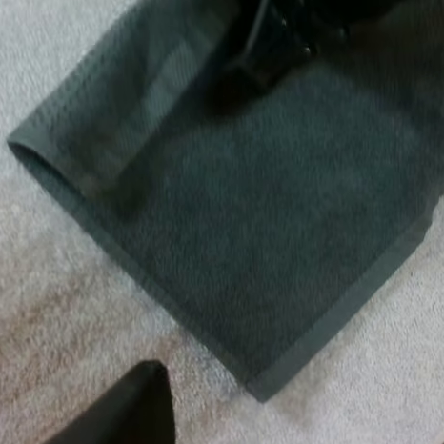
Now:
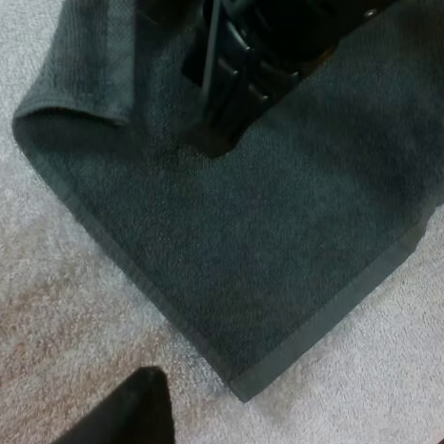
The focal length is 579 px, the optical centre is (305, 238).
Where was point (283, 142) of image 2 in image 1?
[283, 141]
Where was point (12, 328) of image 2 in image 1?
[26, 340]
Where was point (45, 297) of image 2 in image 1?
[56, 308]
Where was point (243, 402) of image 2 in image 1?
[259, 402]
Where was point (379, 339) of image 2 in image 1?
[390, 332]
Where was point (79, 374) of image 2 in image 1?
[94, 382]
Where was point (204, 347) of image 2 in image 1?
[219, 351]
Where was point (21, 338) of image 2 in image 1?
[35, 350]
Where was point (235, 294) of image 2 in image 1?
[244, 295]
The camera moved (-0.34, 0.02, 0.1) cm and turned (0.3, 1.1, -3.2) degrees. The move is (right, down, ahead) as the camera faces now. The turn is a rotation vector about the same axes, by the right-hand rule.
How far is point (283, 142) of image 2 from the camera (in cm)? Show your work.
Same point in image 1: (283, 141)
Lens distortion: small
With the camera's turn undone = (283, 141) rotated by (-0.3, -1.1, 3.2) degrees = (277, 143)
Shift in x = 277 - 283 = -6 px, too small to triangulate
Estimated depth ~ 34.5 cm
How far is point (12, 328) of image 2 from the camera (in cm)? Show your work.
Same point in image 1: (26, 340)
Lens distortion: small
With the camera's turn undone = (26, 340) rotated by (-0.3, -1.1, 3.2) degrees = (7, 328)
Shift in x = 7 - 12 = -5 px, too small to triangulate
Estimated depth ~ 31.6 cm
